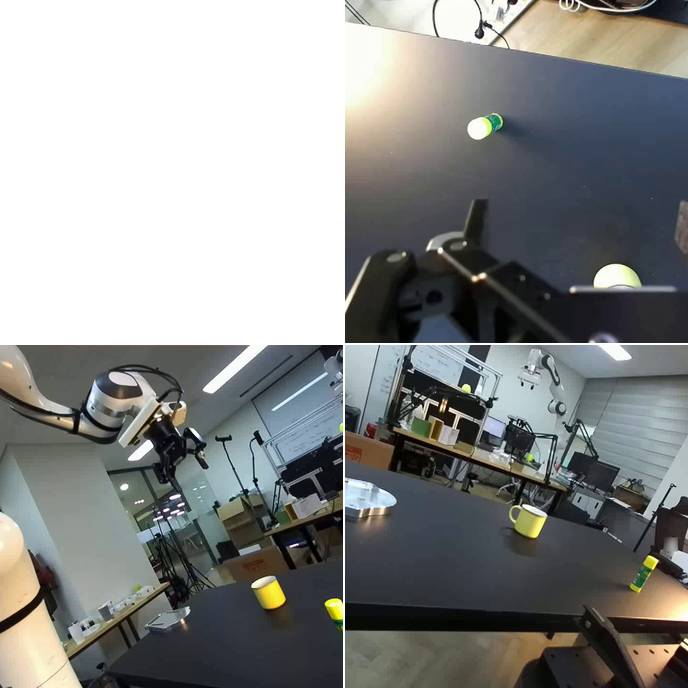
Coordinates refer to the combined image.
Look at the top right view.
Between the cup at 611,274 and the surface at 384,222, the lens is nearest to the cup at 611,274.
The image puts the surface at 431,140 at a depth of 67.3 centimeters.
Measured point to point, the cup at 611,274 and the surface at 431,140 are 41.6 centimeters apart.
